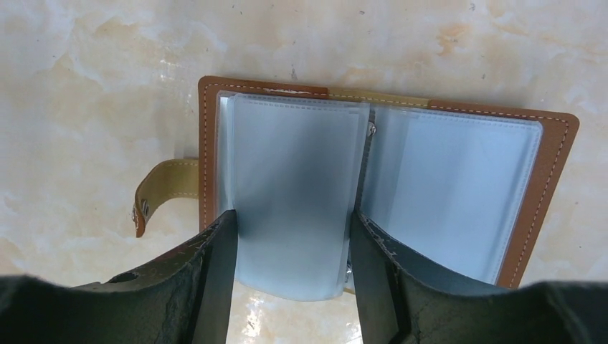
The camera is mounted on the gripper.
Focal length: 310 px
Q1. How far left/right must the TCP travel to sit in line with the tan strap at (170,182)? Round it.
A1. It's 6 cm to the left.

